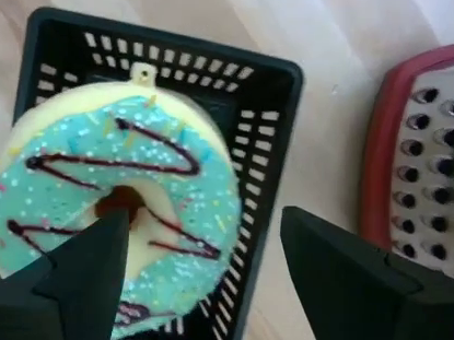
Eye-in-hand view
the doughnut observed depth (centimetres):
10.6
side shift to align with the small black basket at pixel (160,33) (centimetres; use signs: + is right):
-1.9
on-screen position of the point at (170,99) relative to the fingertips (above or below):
above
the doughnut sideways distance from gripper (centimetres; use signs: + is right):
-3.3
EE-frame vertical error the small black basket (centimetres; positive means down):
-5.6
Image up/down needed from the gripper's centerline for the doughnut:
up
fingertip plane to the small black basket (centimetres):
5.6
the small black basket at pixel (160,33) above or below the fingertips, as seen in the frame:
above
